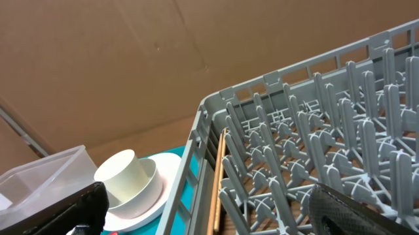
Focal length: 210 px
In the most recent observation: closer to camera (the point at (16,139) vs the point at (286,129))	the point at (286,129)
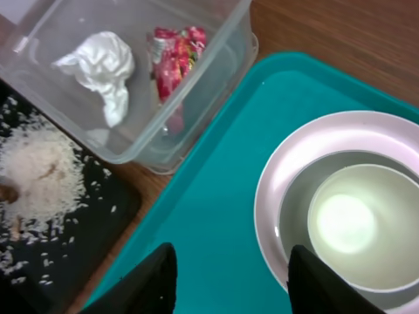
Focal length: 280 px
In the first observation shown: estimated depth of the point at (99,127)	763mm
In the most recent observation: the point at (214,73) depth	293mm
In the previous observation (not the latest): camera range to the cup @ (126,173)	349mm
